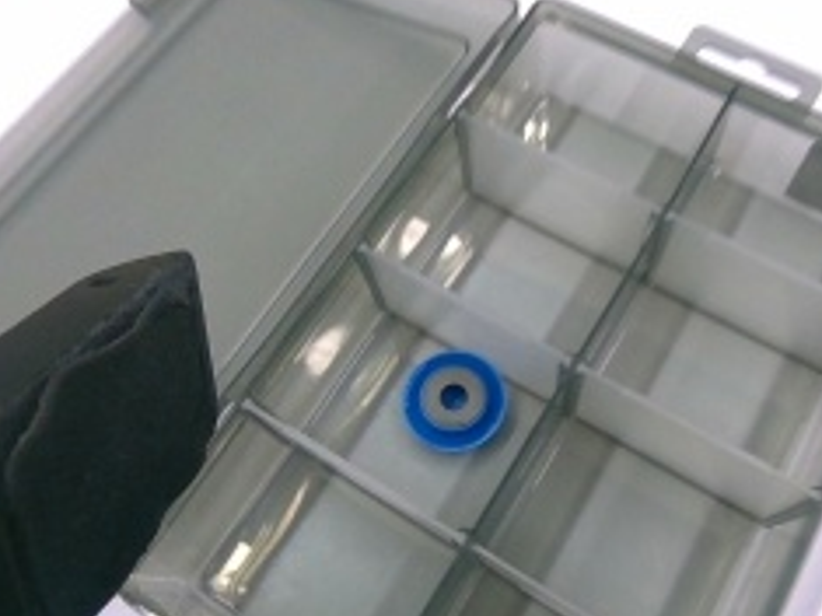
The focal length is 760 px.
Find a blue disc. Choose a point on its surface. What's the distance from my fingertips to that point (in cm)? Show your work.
Where the fingertips would meet: at (544, 282), depth ≈ 10.8 cm
Blue disc: at (456, 404), depth ≈ 21.9 cm
Ahead = object depth − fingertip depth = 21.9 − 10.8 = 11.1 cm
Right of the fingertips ≈ -2.0 cm
Down from the fingertips ≈ 3.0 cm
Straight-line distance = √(ahead² + right² + down²) = √(11.1² + (-2.0)² + 3.0²) = 11.7 cm
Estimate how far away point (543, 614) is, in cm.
20.1
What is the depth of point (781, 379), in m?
0.224
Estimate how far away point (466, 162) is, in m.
0.232
